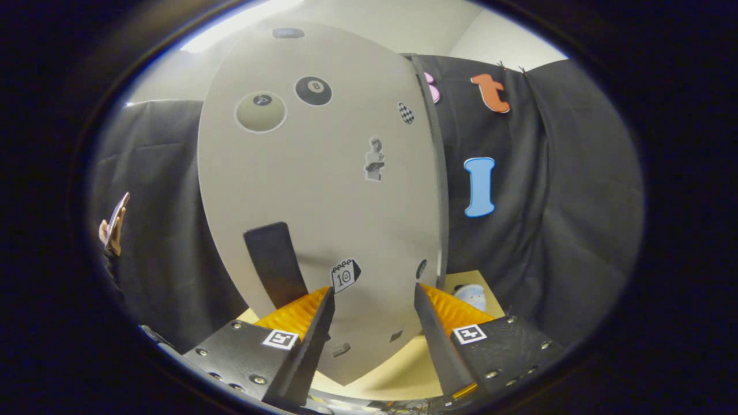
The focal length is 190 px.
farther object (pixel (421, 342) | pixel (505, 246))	pixel (505, 246)
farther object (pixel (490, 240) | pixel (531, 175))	pixel (490, 240)
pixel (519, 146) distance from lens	70.1 cm
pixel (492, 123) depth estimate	71.1 cm
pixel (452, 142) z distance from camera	80.8 cm
